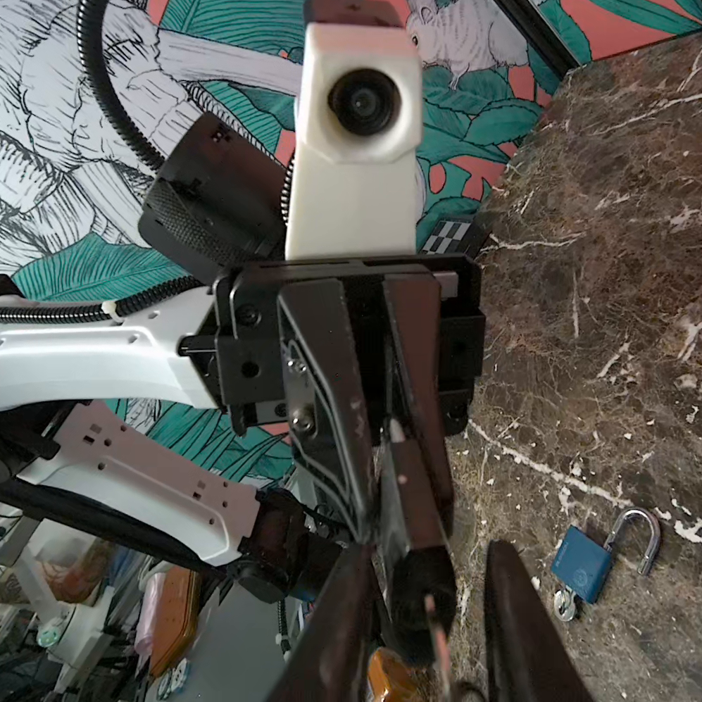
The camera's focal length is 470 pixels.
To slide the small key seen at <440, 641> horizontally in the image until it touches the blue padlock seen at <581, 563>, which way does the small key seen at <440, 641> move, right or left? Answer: Right
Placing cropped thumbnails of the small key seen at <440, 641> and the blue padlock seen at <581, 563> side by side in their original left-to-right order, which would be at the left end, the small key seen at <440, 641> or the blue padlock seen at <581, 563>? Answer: The small key
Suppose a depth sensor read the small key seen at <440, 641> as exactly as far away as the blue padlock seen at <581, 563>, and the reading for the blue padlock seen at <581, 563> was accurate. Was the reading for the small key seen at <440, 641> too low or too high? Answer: Too high
